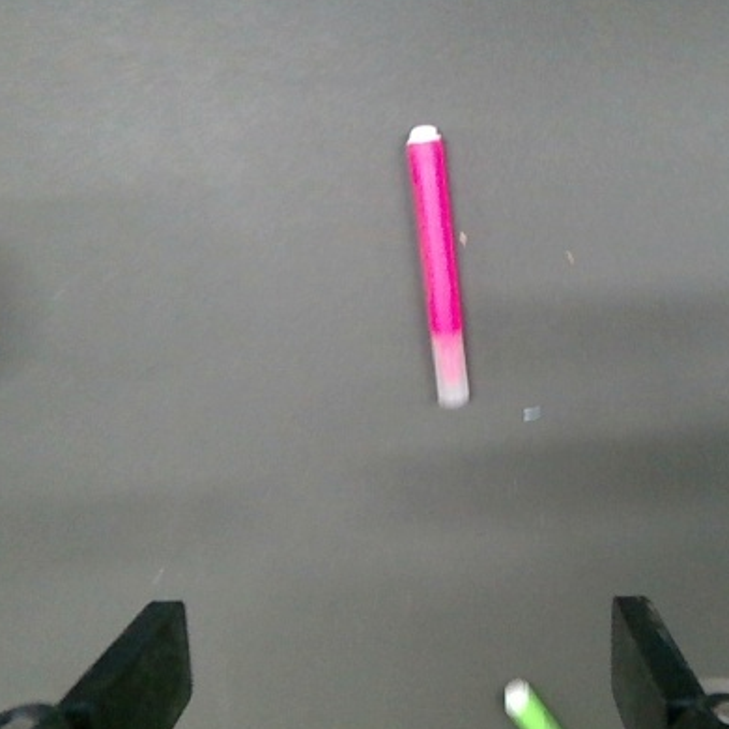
In the wrist camera view, aligning the jaws with the pink marker at (440, 262) takes a move of one centimetre to the right and ten centimetres up.
The axial distance from the jaws to the pink marker at (440, 262) is nineteen centimetres.
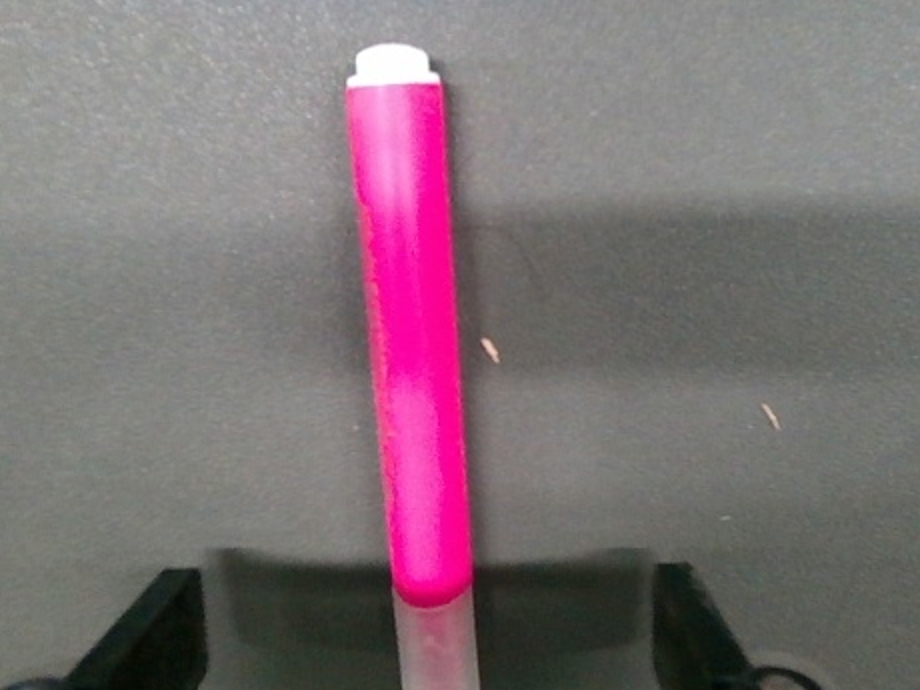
In the wrist camera view, aligning the jaws with the pink marker at (417, 439) takes a move of zero centimetres to the left and four centimetres up.
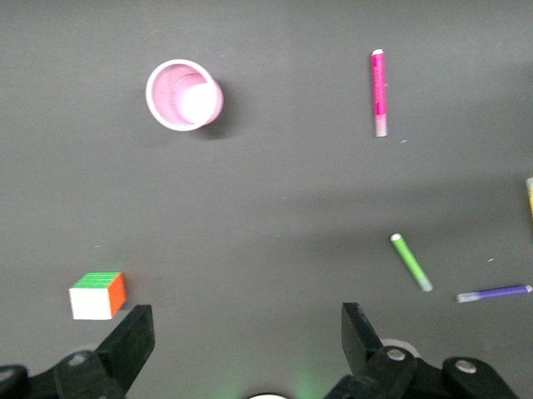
In the wrist camera view, aligning the jaws with the cup at (184, 94) takes a move of twelve centimetres to the left and twenty centimetres up.
